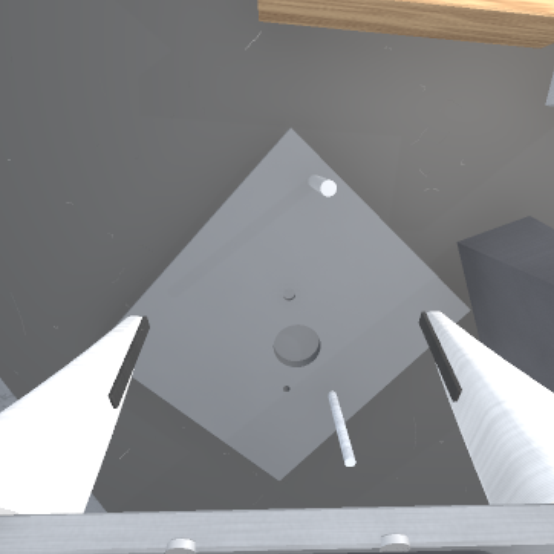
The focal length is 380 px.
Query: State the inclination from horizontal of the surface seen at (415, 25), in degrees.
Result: roughly 90 deg
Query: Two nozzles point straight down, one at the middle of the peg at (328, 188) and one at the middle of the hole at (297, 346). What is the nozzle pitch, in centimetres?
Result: roughly 10.4 centimetres
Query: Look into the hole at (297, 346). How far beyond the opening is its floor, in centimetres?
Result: roughly 0.8 centimetres
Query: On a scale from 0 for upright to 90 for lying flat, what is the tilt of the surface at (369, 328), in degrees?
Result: roughly 90 deg
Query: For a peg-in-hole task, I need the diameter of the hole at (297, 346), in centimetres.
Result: roughly 3.0 centimetres
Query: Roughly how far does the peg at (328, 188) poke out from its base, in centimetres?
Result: roughly 5.4 centimetres
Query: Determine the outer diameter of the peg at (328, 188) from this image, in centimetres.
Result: roughly 0.7 centimetres
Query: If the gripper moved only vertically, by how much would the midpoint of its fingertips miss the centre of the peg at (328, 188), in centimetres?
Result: roughly 4.2 centimetres
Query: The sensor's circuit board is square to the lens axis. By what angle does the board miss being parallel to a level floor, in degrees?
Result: roughly 17 deg
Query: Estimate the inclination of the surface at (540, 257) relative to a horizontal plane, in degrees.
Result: roughly 90 deg
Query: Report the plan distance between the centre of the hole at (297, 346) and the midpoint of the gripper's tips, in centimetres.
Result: roughly 6.8 centimetres
